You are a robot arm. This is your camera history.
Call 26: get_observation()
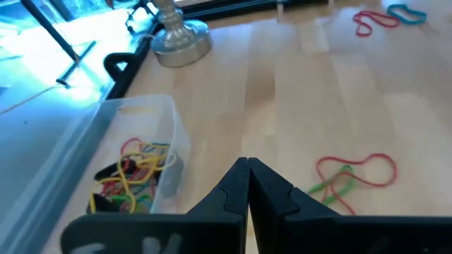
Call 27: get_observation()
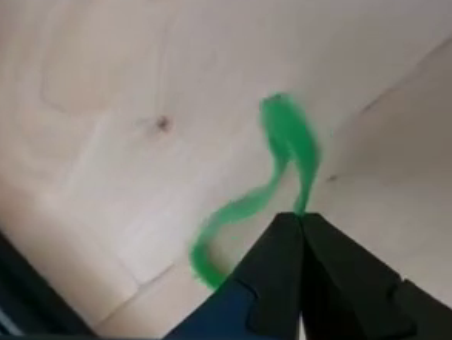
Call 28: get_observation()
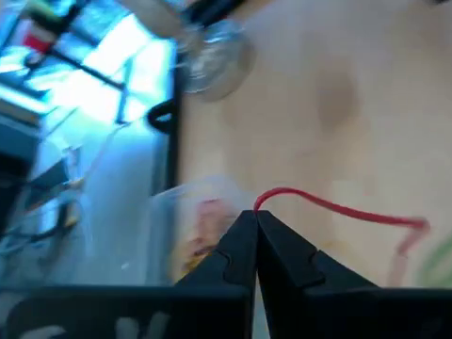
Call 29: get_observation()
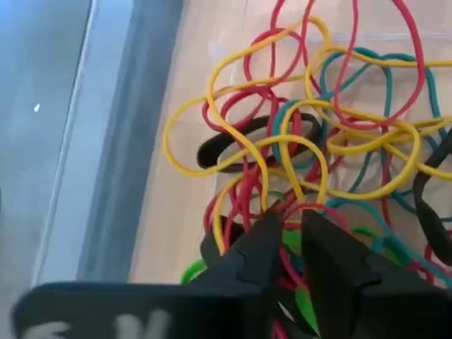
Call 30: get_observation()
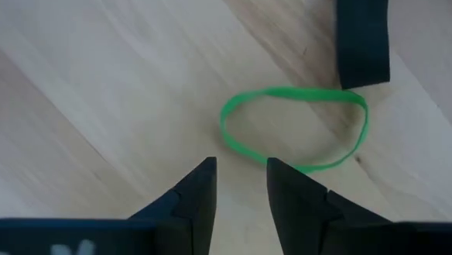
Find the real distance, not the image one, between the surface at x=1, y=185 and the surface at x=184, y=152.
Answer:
About 94 mm
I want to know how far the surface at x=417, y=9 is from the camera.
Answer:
About 110 mm
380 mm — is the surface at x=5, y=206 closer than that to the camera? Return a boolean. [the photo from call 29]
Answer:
True
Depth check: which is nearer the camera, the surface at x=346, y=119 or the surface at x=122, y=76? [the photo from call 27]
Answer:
The surface at x=346, y=119
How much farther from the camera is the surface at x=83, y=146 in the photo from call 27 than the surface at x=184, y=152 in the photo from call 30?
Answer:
27 mm
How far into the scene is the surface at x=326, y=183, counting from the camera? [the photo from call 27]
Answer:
About 118 mm
